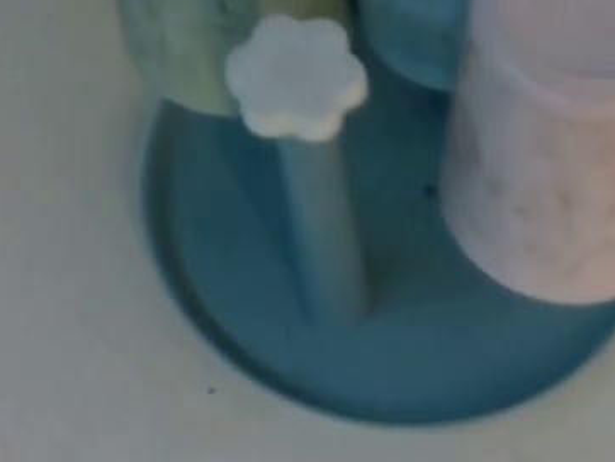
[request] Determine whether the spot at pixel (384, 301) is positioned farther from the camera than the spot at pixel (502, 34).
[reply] yes
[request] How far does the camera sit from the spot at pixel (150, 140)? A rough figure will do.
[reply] 0.41 metres
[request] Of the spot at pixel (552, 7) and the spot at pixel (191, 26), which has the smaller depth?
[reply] the spot at pixel (552, 7)
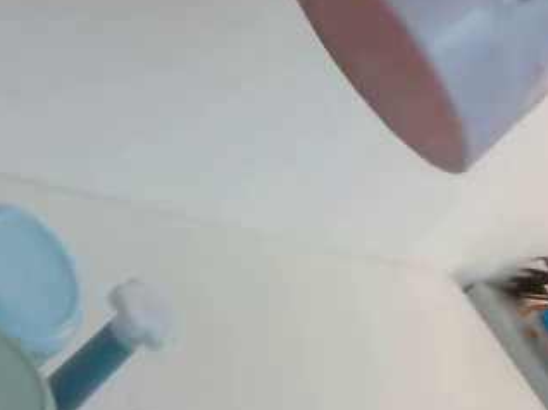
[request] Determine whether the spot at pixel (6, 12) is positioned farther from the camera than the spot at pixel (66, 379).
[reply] yes
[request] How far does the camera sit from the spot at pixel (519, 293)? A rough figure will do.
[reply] 1.21 metres
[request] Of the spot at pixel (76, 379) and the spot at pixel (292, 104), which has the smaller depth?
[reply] the spot at pixel (76, 379)
